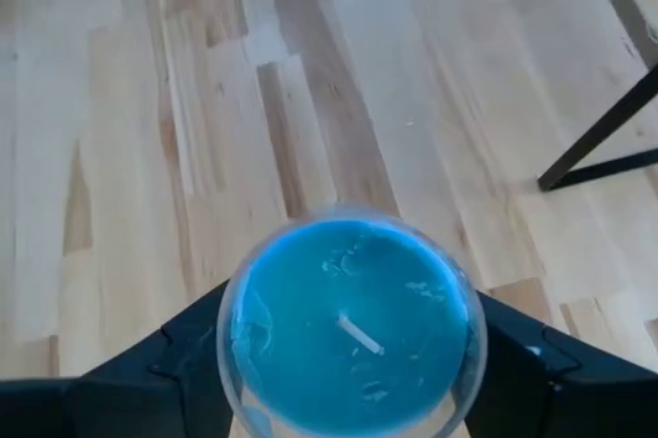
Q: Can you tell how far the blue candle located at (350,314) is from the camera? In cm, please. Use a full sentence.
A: Along the camera's viewing axis, the blue candle located at (350,314) is 7.7 cm out.
